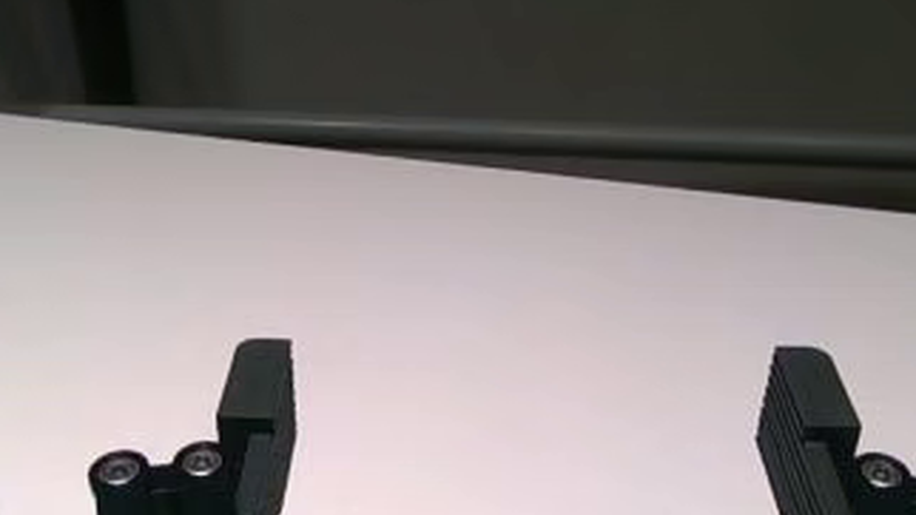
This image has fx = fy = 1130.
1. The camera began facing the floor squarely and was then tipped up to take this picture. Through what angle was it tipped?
58 deg.
